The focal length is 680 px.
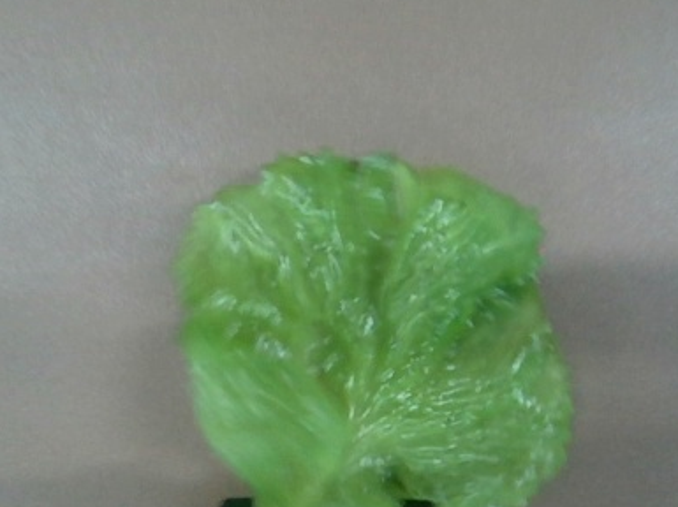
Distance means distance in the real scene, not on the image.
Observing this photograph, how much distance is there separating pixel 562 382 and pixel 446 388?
3.6cm

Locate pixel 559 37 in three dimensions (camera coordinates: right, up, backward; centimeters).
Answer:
(6.7, 6.6, -21.0)

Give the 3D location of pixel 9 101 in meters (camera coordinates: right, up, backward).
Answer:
(-0.096, 0.044, -0.206)

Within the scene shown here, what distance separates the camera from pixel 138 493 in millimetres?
211

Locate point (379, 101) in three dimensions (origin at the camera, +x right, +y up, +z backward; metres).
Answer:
(0.012, 0.046, -0.210)

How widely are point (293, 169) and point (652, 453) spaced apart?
14.7 cm

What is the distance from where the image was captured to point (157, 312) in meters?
0.210

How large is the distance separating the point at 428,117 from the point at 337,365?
8.0cm

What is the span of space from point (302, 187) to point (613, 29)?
10.8cm

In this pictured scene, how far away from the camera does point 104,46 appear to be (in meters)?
0.206

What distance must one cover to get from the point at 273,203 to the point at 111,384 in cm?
7.6

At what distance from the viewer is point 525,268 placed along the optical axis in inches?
7.95

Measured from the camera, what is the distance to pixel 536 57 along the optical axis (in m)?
0.210

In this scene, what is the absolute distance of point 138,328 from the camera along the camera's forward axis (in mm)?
209

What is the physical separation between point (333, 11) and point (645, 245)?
0.395ft

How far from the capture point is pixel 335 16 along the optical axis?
208 mm

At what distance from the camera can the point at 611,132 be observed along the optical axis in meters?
0.211

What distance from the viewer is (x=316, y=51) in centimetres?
20.8
